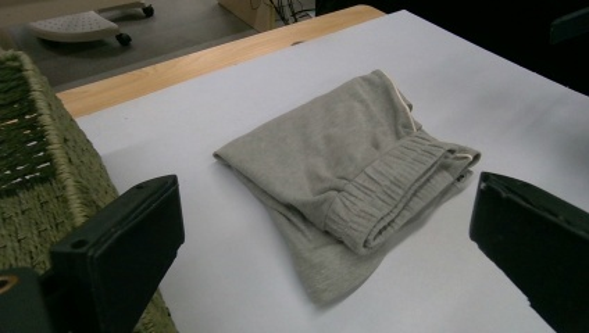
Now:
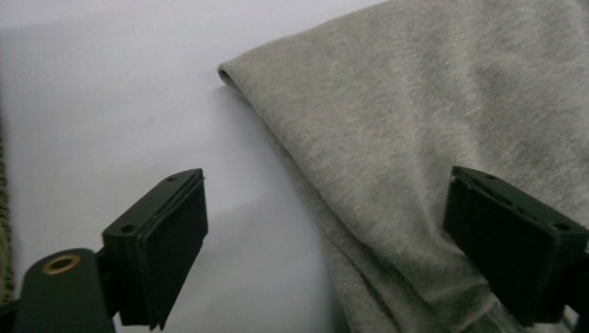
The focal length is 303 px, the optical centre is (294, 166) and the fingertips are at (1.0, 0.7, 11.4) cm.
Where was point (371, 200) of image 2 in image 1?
[282, 186]
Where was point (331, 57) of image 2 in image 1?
[261, 141]
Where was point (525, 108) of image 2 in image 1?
[338, 147]
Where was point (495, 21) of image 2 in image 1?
[328, 116]
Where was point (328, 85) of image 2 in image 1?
[262, 152]
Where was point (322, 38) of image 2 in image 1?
[257, 134]
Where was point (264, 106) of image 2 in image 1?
[236, 163]
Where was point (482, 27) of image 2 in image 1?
[324, 119]
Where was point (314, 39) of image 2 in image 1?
[253, 135]
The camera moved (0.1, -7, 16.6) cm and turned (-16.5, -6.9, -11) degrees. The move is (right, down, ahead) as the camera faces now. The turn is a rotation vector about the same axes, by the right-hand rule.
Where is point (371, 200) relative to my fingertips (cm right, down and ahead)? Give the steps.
Same point in image 1: (282, 186)
Lens distortion: small
Without the rotation = (282, 186) rotated by (16.5, 6.9, 11) degrees = (324, 99)
Shift in y = 99 - 200 = -101 px
Pixels from centre = 99 - 166 = -67 px
Depth = (focal length * move down - pixels from centre * move ahead) / shift = (303 * (-7) - (-67) * 16.6) / (-101) = (-2121 - (-1112.2)) / (-101) = -1008.8 / (-101) = 10.0 cm
Right of the camera = (x - centre x) * depth / focal length = (371 - 294) * 10.0 / 303 = 2.5 cm
Down from the camera = (y - centre y) * depth / focal length = (200 - 166) * 10.0 / 303 = 1.1 cm
Offset = (right, down, depth) - fingertips = (2.5, 1.1, 10.0) - (1.0, 0.7, 11.4) = (1.5, 0.4, -1.4) cm
Would closing now pinch that exact spot? yes
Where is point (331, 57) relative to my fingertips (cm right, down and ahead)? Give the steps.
Same point in image 1: (261, 141)
Lens distortion: small, but the shift is too small to rely on once the turn is undone
Depth by eye: about 13.9 cm
Right of the camera = (x - centre x) * depth / focal length = (331 - 294) * 13.9 / 303 = 1.7 cm
Down from the camera = (y - centre y) * depth / focal length = (57 - 166) * 13.9 / 303 = -5.0 cm
Offset = (right, down, depth) - fingertips = (1.7, -5.0, 13.9) - (1.0, 0.7, 11.4) = (0.7, -5.7, 2.5) cm
Would closing now pinch that exact spot? no
